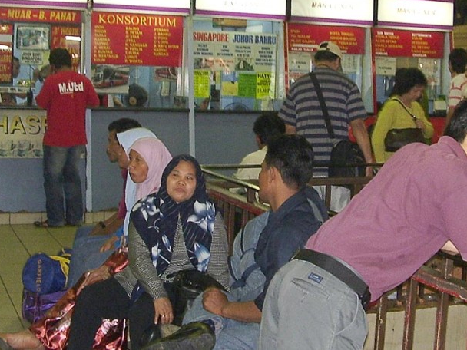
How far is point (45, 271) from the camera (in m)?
5.199
